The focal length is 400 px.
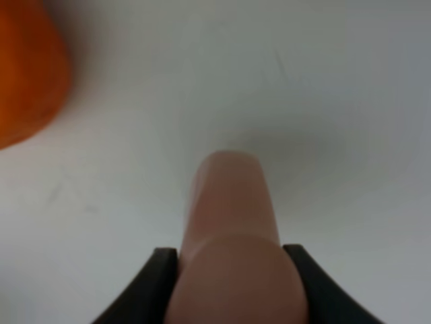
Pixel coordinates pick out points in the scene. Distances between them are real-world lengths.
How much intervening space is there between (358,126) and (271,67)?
0.153ft

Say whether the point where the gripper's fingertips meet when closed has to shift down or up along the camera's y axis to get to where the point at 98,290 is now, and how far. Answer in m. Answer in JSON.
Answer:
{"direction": "down", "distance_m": 0.031}

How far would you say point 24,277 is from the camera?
0.656 ft

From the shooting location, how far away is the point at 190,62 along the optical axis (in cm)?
17.5

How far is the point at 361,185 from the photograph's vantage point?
18.7 cm

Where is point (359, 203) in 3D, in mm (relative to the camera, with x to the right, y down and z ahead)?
(67, 17, 189)

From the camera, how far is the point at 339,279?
0.647ft

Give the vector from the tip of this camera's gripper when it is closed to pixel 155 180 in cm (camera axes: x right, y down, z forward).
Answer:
(-3.2, -2.3, 6.8)

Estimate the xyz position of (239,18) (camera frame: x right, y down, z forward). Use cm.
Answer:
(1.0, -6.1, 17.0)

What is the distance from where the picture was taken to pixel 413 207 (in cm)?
18.9

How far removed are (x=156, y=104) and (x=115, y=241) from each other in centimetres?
6.9

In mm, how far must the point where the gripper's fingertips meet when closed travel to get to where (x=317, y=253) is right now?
87

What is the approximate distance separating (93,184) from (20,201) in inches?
1.40

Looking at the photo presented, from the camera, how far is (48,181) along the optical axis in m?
0.19

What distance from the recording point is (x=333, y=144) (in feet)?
0.60

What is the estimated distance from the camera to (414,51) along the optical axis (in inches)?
6.80

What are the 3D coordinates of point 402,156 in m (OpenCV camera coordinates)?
(0.084, -0.004, 0.183)

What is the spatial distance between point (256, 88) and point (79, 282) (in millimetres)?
108

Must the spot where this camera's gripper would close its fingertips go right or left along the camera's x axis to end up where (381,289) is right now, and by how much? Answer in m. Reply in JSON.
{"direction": "right", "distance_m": 0.040}

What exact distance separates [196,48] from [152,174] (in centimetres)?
5.9

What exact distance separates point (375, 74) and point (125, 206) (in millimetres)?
126

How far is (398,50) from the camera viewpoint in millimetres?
173
